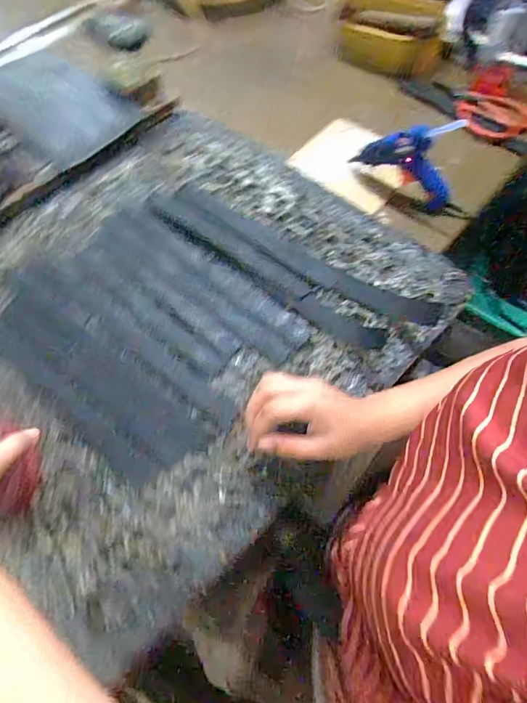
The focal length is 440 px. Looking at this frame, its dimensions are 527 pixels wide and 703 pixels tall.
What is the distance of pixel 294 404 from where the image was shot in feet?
1.250

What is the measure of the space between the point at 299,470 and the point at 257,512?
5.5cm

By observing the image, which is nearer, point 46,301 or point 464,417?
point 464,417

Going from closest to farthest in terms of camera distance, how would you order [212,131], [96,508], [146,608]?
1. [146,608]
2. [96,508]
3. [212,131]

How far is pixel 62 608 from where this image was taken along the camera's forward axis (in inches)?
14.52

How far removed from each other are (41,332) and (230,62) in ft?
2.296

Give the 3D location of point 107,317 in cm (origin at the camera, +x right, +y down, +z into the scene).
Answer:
(-18.1, -4.0, 51.3)

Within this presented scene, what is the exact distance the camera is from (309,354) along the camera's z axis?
19.00 inches

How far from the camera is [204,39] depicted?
0.846 m

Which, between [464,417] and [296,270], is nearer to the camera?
[464,417]

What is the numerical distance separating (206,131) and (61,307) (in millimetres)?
340

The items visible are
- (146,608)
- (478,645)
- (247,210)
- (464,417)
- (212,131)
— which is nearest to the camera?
(478,645)

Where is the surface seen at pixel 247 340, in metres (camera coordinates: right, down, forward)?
(-0.017, -0.012, 0.491)

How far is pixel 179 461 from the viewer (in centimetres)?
42.8

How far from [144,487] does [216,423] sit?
90 millimetres

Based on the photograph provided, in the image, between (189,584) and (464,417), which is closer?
(464,417)

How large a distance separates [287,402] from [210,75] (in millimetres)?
852

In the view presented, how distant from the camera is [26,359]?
0.491 metres

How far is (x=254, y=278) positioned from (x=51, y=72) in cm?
45.4

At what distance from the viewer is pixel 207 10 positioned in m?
0.889

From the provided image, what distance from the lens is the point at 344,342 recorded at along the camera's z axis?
1.600ft

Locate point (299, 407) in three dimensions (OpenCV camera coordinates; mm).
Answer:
(31, 48, 380)

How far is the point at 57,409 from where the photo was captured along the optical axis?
45.5 cm
